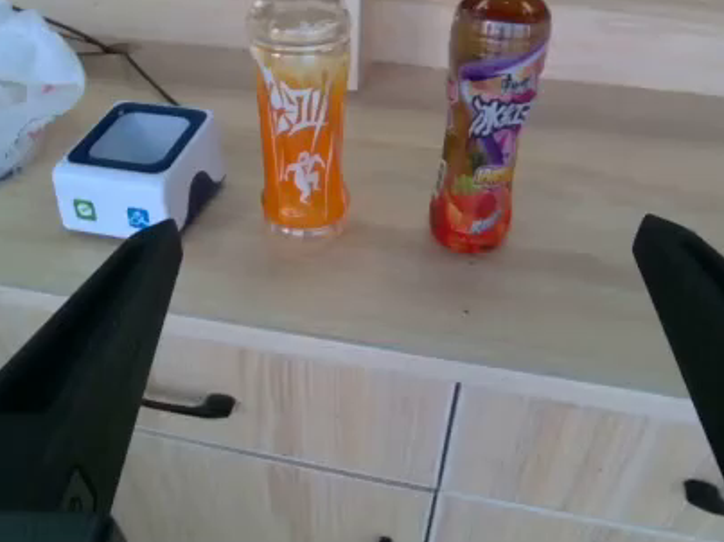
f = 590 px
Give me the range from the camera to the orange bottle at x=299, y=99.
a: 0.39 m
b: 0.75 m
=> a
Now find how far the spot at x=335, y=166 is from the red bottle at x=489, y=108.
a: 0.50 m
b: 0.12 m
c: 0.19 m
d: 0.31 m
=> b
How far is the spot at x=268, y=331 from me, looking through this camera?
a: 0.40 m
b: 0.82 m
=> a
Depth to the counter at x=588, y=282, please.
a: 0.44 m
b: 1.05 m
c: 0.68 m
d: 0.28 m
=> a
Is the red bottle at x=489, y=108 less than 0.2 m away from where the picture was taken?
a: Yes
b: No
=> b
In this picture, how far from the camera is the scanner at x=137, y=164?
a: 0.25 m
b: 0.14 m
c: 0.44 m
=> c
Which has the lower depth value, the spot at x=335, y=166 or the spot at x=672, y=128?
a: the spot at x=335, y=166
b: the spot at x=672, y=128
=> a
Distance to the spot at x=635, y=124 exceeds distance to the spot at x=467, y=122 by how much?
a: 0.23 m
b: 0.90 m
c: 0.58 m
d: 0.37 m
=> a
